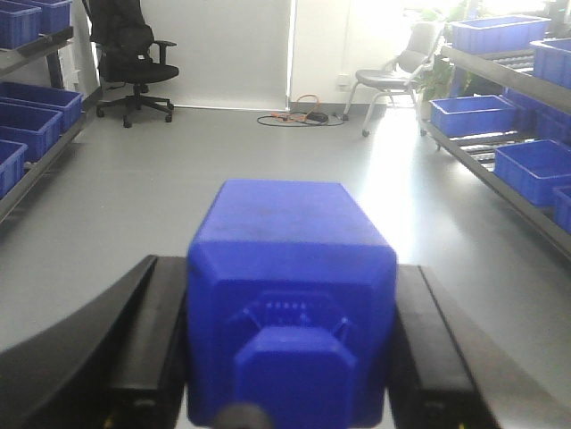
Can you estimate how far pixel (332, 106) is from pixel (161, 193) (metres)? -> 1.90
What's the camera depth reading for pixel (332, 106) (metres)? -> 3.73
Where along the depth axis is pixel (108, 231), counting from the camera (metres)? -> 2.03
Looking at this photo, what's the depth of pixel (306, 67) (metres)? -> 3.61
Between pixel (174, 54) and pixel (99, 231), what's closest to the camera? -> pixel (99, 231)
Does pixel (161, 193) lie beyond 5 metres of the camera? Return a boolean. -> False
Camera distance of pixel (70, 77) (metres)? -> 3.11
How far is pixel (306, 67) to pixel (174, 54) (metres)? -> 1.07
